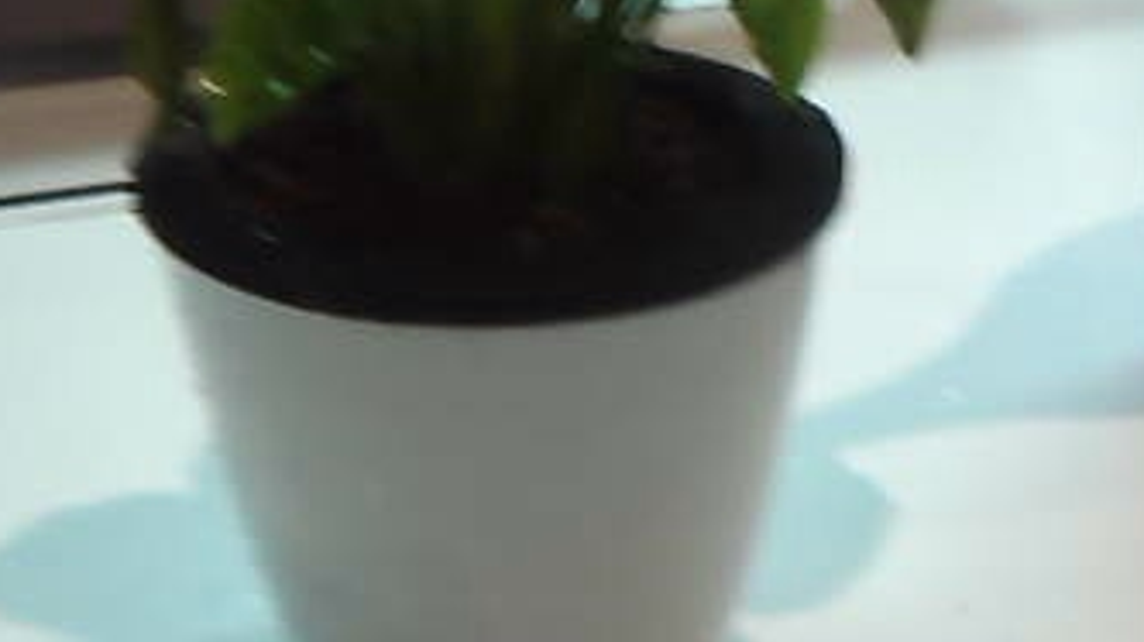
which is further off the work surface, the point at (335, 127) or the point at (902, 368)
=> point at (335, 127)
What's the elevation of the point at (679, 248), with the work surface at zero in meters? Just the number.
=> 0.129
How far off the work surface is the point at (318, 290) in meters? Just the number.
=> 0.127
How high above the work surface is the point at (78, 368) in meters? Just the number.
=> 0.000
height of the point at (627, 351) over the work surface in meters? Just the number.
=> 0.118
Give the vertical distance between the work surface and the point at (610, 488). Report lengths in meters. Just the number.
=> 0.088
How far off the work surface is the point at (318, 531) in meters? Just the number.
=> 0.074
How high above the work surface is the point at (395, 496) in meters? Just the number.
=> 0.087
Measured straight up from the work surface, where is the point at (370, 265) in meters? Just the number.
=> 0.130
